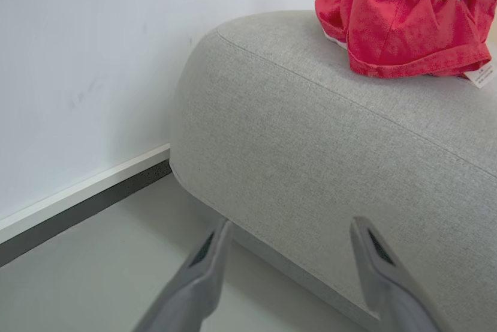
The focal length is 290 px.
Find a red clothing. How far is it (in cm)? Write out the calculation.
Pixel: (403, 28)
Opposite edges: (323, 31), (488, 31)
Size in pixels = 488 - 323 = 165 px
True size ≈ 17.0 cm
Distance = focal length * true size / size in pixels = 290 * 17.0 / 165 = 29.9 cm
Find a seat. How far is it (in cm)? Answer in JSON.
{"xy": [409, 172], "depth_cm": 28.1}
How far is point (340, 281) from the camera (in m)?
0.37
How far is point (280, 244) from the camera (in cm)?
39.0
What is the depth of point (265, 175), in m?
0.35
